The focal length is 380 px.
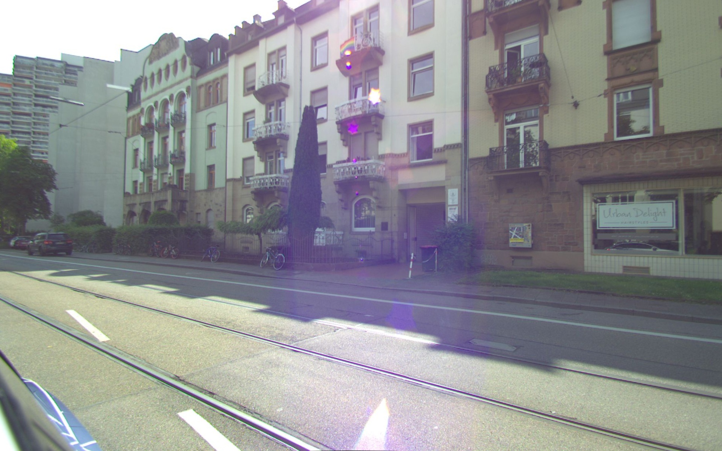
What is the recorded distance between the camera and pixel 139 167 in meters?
40.3

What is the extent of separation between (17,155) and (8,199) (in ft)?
20.7

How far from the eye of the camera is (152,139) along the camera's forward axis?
37830 mm

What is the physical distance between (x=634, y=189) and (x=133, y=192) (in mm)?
44493

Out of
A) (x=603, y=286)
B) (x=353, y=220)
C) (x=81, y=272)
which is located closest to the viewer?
(x=603, y=286)

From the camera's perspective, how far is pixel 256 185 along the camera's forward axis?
1105 inches

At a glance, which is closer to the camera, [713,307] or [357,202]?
[713,307]

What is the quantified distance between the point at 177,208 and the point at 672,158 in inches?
1279

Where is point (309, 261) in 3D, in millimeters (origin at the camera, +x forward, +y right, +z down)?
(17097, -2108, 1646)

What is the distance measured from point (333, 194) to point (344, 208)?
5.61 ft

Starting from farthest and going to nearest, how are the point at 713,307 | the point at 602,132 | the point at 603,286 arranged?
1. the point at 602,132
2. the point at 603,286
3. the point at 713,307

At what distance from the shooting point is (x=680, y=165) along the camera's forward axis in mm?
13296

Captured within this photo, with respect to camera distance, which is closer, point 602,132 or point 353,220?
point 602,132

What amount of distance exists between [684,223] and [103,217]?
5416cm

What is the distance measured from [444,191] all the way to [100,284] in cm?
1519

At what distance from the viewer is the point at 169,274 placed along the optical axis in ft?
50.9

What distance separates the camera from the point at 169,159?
35.2 meters

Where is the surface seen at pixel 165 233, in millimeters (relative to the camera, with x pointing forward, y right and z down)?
(26105, -13217, 668)

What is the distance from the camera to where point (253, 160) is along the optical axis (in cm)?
2851

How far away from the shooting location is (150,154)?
38982 millimetres

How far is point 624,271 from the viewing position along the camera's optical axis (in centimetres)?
1417

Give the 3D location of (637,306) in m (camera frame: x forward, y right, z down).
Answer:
(8.57, 6.45, 1.84)

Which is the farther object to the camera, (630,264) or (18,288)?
(630,264)
